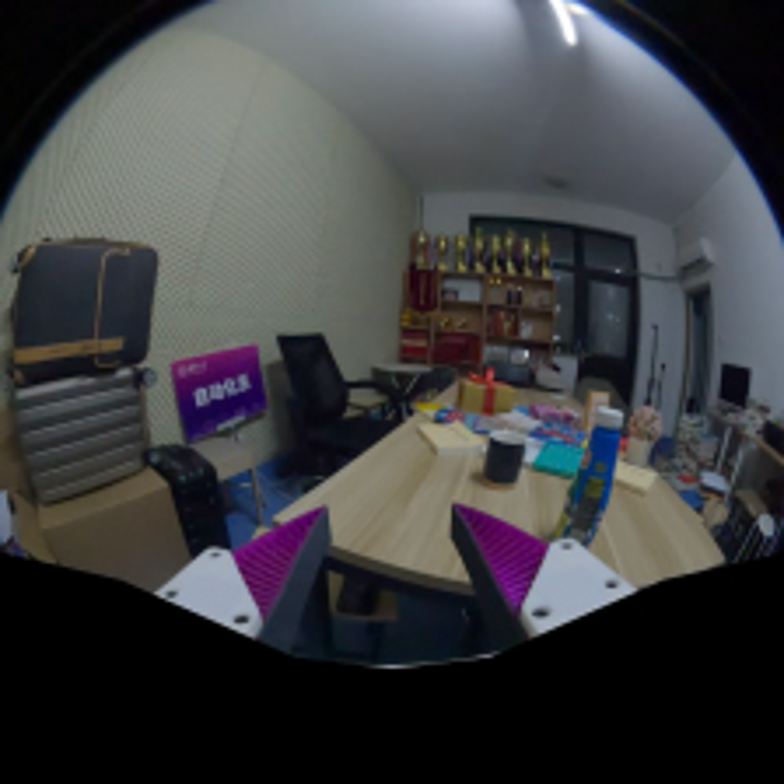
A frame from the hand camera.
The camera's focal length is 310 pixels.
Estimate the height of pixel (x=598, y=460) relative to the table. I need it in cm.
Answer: about 15.8 cm
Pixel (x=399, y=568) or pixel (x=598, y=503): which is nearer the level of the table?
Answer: pixel (x=399, y=568)
